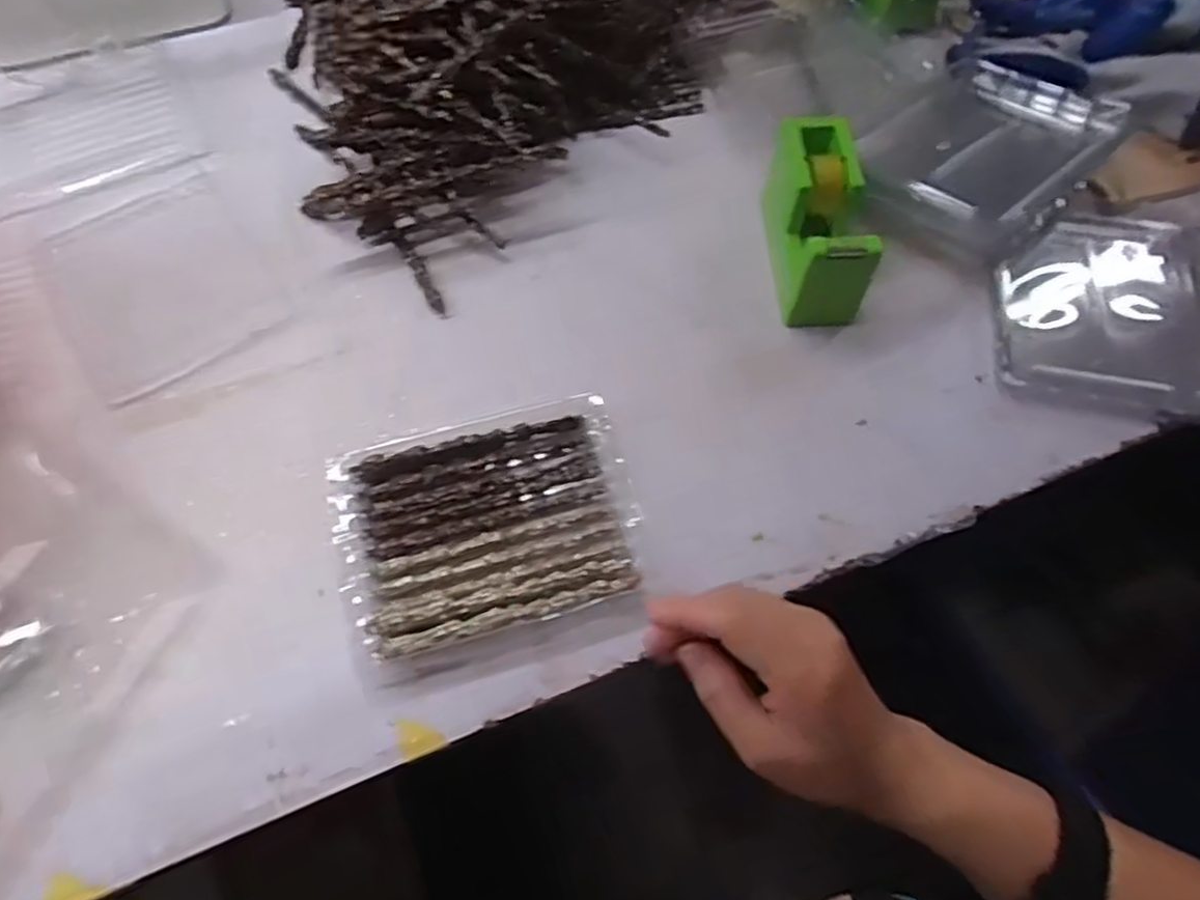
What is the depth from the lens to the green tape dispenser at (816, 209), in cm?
55.0
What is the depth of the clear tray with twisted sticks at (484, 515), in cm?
47.8
